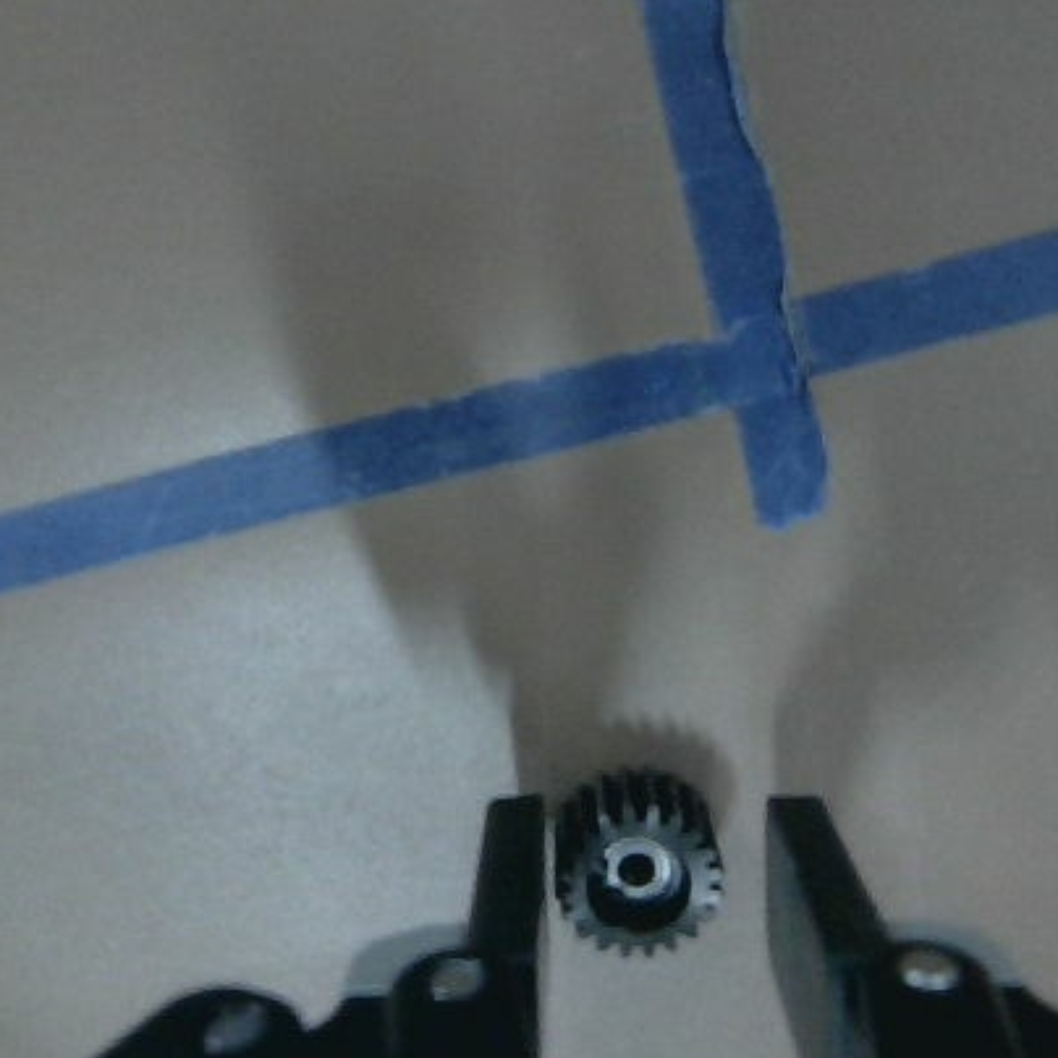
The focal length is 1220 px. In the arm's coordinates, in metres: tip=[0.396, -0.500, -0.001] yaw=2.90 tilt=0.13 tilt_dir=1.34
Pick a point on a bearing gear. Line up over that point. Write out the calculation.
Bearing gear: at (640, 868)
Where the gripper would land: (655, 873)
Gap right in the image ≈ -0.002 m
Gap up in the image ≈ 0.000 m
Image right, in the arm's axes = (cos(yaw), sin(yaw)) = (cos(2.90), sin(2.90)) = (-0.971, 0.239)
Image up, in the arm's axes = (-sin(yaw), cos(yaw)) = (-0.239, -0.971)
Move = gap right × image right + gap up × image up = -0.002 × (-0.971, 0.239) + 0.000 × (-0.239, -0.971) = (0.002, 0.000) m
New position = tip + move = (0.396, -0.500) + (0.002, 0.000) = (0.398, -0.500) m
Length of the move = √(0.002² + 0.000²) = 0.002 m
Lined up before moving (within 0.02 m)? 0.002 < 0.02, so yes
